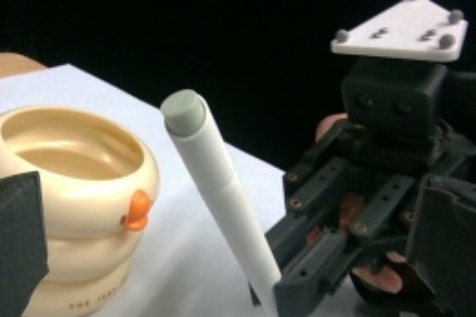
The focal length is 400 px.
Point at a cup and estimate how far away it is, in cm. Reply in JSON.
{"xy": [66, 183], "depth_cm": 18.8}
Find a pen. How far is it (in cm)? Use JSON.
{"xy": [227, 221], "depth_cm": 12.6}
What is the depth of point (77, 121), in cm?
25.6
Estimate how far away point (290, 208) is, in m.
0.192
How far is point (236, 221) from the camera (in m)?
0.126
